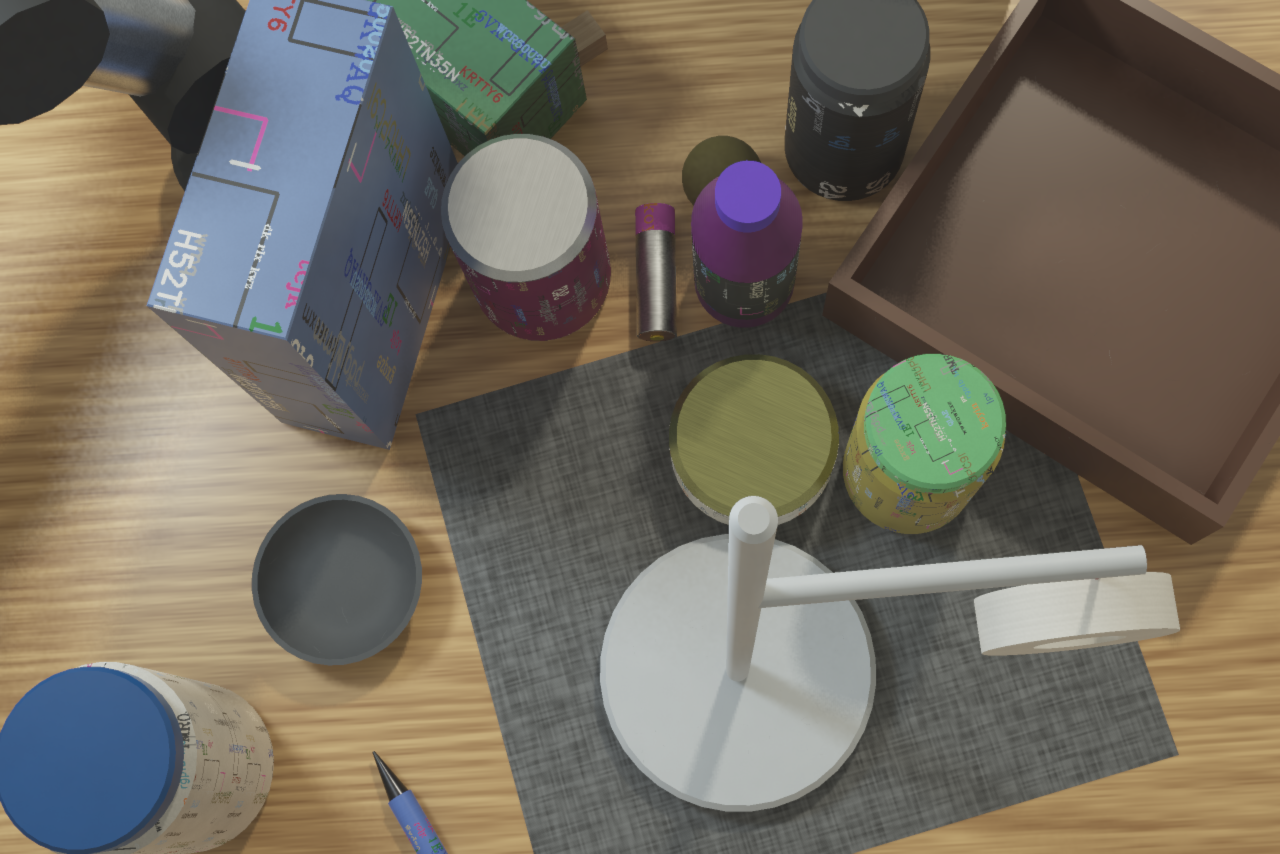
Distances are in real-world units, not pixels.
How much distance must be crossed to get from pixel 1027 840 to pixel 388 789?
31.5 cm

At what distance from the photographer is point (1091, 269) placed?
871mm

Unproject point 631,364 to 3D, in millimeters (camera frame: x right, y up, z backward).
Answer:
(-4, 33, -875)

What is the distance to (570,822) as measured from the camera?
82.4 centimetres

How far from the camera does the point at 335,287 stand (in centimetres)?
71.1

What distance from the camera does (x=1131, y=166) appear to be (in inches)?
34.74

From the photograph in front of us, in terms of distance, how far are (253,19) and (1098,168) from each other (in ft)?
1.468

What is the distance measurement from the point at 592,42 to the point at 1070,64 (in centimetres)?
25.8

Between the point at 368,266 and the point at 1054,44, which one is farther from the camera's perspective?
the point at 1054,44

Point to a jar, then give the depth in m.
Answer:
(923, 443), 0.739 m

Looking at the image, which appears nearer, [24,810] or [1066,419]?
[24,810]

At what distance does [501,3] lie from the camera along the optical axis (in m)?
0.842

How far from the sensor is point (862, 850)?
2.672 ft

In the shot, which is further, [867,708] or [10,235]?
[10,235]

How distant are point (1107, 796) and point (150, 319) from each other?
55.3 cm

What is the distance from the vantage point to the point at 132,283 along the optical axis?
2.949ft

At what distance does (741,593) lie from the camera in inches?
19.03

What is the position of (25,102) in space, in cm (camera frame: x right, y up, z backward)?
(-24.3, 12.9, -65.9)

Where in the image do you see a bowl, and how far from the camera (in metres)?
(336, 579), 0.853 metres
